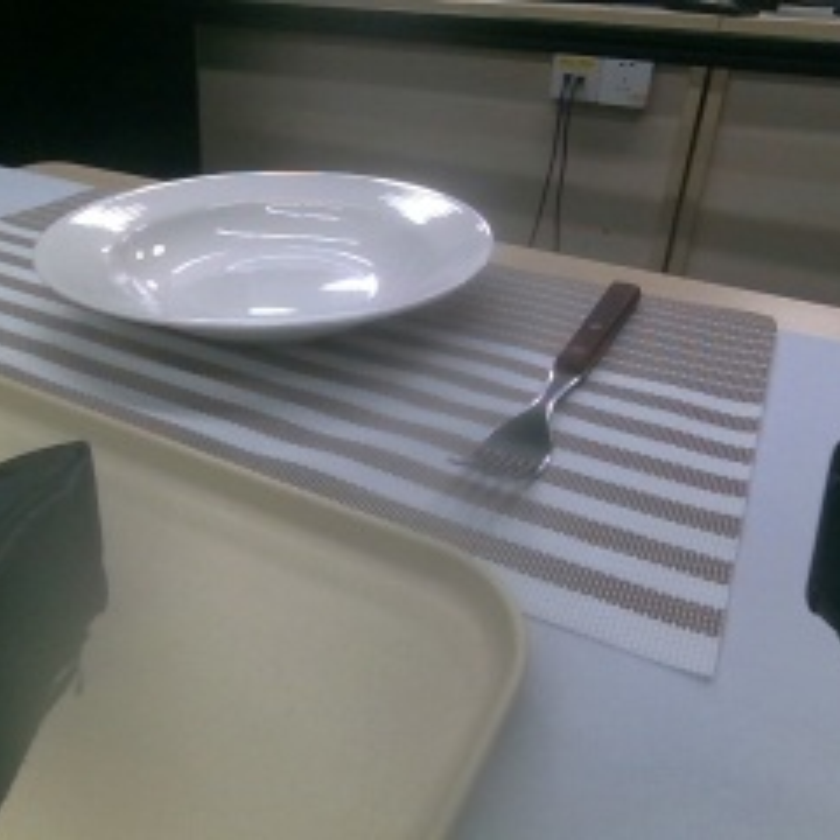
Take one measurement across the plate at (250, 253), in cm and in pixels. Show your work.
Physical size ≈ 19.8 cm
Opposite edges: (36, 255), (488, 255)
Apparent size = 488 − 36 = 452 px
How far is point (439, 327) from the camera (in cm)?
35.5
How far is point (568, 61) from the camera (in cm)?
132.8
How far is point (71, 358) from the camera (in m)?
0.320
